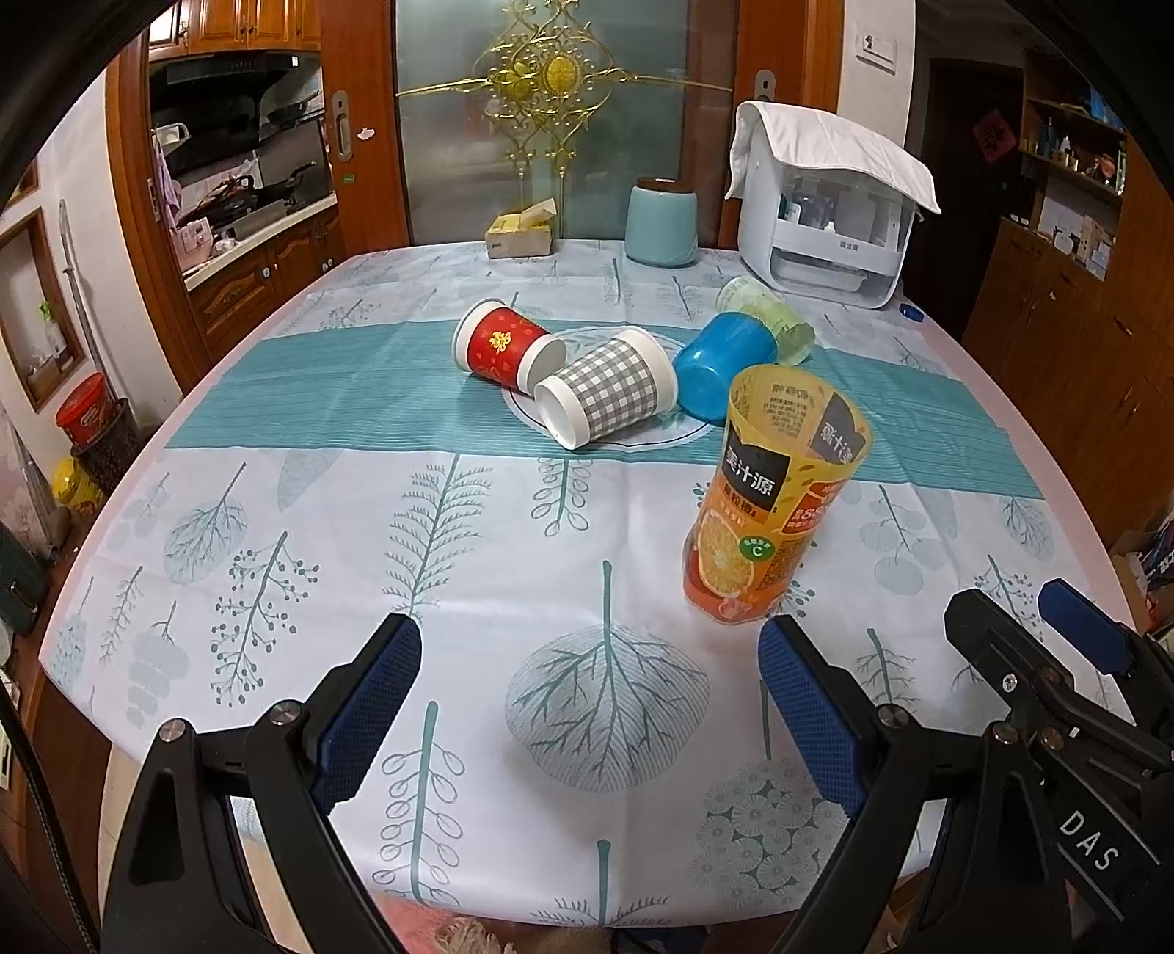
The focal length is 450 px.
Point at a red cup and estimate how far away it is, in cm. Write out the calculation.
Position in the image: (499, 343)
Edge pixels: (488, 379), (527, 319)
Size in the image = sqrt((527 - 488)**2 + (379 - 319)**2) = 72 px
Actual size ~ 5.8 cm
Depth = focal length * actual size / size in the image = 450 * 5.8 / 72 = 36.2 cm
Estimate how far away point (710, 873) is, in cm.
14.3
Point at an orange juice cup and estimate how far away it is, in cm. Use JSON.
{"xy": [743, 528], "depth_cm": 18.4}
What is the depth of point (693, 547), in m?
0.223
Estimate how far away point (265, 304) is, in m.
1.234
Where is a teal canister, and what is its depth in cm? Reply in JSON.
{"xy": [662, 207], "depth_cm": 54.6}
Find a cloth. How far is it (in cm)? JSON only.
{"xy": [340, 481], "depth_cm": 30.1}
